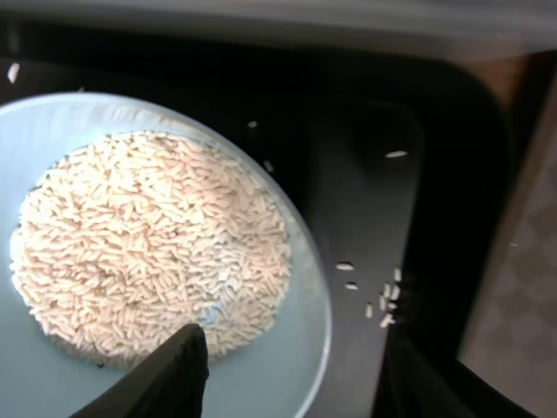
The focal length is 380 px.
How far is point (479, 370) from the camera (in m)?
0.160
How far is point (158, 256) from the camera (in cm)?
13.5
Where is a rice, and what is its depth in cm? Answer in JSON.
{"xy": [151, 247], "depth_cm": 13.4}
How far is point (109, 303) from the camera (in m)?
0.138
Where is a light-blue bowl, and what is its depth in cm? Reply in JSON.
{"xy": [1, 375], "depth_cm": 12.4}
